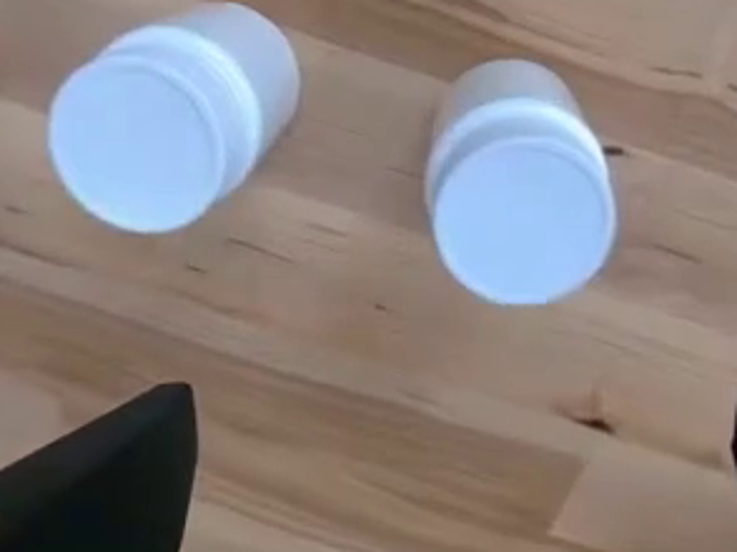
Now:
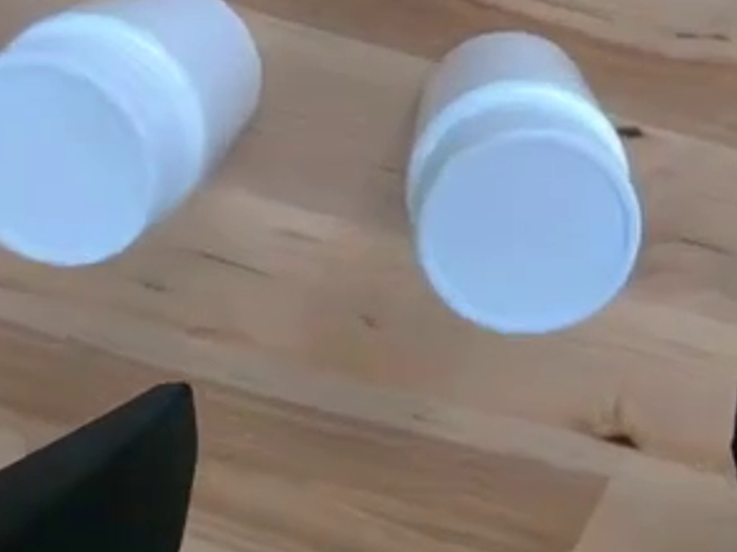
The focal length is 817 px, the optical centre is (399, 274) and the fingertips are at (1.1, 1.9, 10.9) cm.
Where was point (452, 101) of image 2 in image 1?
[464, 115]
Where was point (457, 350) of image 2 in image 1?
[457, 337]
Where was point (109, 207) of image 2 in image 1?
[183, 184]
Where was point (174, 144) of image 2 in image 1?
[238, 139]
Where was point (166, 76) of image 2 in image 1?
[233, 82]
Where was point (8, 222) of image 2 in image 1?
[98, 194]
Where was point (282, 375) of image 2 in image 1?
[298, 353]
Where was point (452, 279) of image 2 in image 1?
[460, 261]
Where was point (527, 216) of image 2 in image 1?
[525, 207]
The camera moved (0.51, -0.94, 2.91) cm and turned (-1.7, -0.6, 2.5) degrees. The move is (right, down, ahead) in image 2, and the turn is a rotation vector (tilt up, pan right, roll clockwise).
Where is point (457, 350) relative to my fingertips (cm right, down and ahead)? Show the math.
Match in image 1: (457, 337)
Lens distortion: small
Without the rotation = (457, 337) rotated by (1.7, 0.6, -2.5) degrees = (468, 310)
Parallax in y = 310 - 350 = -40 px
Pixels from centre = 310 - 274 = 36 px
Depth = (focal length * move down - pixels from centre * move ahead) / parallax = (817 * (-0.94) - 36 * 2.91) / (-40) = (-767.98 - 104.76) / (-40) = -872.74 / (-40) = 21.8 cm
Right of the camera = (x - centre x) * depth / focal length = (457 - 399) * 21.8 / 817 = 1.5 cm
Down from the camera = (y - centre y) * depth / focal length = (350 - 274) * 21.8 / 817 = 2.0 cm
Offset = (right, down, depth) - fingertips = (1.5, 2.0, 21.8) - (1.1, 1.9, 10.9) = (0.4, 0.1, 10.9) cm
Is that point where the fingertips would close? no
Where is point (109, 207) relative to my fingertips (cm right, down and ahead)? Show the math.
Match in image 1: (183, 184)
Lens distortion: small
Without the rotation = (183, 184) rotated by (1.7, 0.6, -2.5) degrees = (187, 169)
Parallax in x = 187 - 109 = 78 px
Pixels from centre = 187 - 399 = -212 px
Depth = (focal length * move right - pixels from centre * move ahead) / parallax = (817 * 0.51 - (-212) * 2.91) / 78 = (416.67 - (-616.92)) / 78 = 1033.59 / 78 = 13.3 cm
Right of the camera = (x - centre x) * depth / focal length = (109 - 399) * 13.3 / 817 = -4.7 cm
Down from the camera = (y - centre y) * depth / focal length = (207 - 274) * 13.3 / 817 = -1.1 cm
Offset = (right, down, depth) - fingertips = (-4.7, -1.1, 13.3) - (1.1, 1.9, 10.9) = (-5.8, -3.0, 2.4) cm
Is that point where the fingertips would close? no
